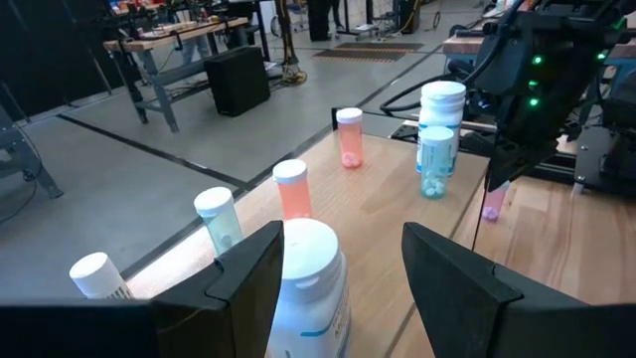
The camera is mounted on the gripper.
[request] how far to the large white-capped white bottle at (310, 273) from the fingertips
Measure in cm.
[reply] 3.3 centimetres.
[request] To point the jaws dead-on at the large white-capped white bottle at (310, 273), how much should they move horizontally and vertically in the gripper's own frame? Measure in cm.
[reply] 1.4 centimetres to the left, 2.6 centimetres down.
